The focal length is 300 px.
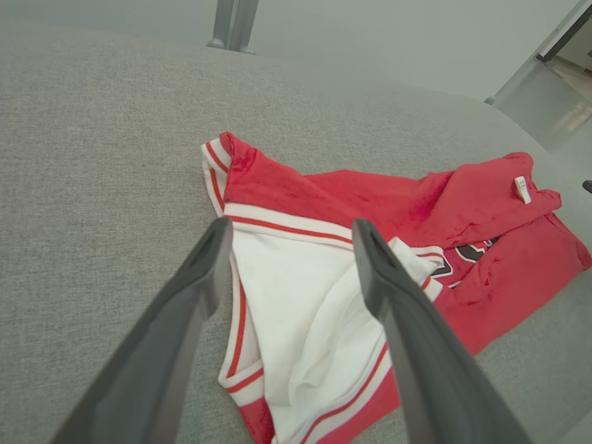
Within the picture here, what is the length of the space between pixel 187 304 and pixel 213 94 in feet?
0.89

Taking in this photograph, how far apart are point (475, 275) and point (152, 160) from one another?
0.899ft

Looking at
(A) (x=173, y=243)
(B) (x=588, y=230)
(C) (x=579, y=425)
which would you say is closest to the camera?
(A) (x=173, y=243)

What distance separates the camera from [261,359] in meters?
0.17

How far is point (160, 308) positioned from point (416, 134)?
0.40 meters

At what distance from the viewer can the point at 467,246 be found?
0.921 ft

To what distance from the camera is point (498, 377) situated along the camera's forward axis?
0.24 metres

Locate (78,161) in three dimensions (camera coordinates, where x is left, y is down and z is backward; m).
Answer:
(0.150, -0.042, -0.198)

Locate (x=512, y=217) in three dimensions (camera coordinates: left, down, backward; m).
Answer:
(-0.226, -0.004, -0.321)

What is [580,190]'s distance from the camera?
0.50 m

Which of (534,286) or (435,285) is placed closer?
(435,285)

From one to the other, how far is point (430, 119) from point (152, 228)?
0.41 meters

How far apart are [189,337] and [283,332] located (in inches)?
4.26

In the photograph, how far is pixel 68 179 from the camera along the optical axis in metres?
0.19

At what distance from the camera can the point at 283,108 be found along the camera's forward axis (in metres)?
0.32

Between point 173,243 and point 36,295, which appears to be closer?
point 36,295

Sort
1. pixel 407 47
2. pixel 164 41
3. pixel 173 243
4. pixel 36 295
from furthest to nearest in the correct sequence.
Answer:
1. pixel 407 47
2. pixel 164 41
3. pixel 173 243
4. pixel 36 295

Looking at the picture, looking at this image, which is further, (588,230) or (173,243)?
(588,230)

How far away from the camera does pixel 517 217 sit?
32.5cm

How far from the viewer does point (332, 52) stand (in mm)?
742

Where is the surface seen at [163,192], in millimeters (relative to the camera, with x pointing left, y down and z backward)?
(93, -21, -208)

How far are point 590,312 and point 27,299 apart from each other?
1.638ft

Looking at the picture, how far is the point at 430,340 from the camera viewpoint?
0.07m
